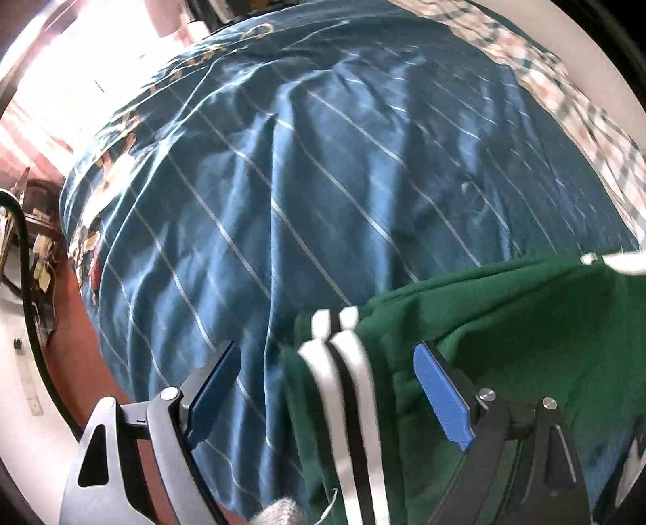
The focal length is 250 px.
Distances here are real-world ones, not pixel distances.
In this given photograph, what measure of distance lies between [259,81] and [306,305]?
0.994 ft

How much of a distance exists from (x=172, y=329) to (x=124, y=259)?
0.11 m

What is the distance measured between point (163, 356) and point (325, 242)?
0.610 ft

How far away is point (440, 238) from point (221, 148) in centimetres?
25.4

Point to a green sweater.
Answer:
(505,323)

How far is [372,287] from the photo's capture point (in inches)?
8.19

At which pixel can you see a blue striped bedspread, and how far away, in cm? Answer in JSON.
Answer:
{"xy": [323, 181], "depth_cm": 22.8}

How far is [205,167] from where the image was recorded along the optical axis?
0.23 m

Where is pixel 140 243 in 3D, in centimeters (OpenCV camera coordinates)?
(-19.9, -3.2, 21.4)

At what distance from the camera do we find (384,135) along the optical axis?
0.781ft

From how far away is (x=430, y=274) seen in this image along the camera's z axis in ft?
0.69

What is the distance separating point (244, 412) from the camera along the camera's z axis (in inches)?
6.88

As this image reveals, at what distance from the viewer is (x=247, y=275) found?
20.7 cm

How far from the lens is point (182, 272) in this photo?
0.688ft

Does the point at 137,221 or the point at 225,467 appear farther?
the point at 137,221

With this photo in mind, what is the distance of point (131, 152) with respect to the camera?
24.2cm

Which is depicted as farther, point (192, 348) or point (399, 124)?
point (399, 124)

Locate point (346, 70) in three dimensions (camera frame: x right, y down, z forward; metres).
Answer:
(0.031, -0.287, 0.266)
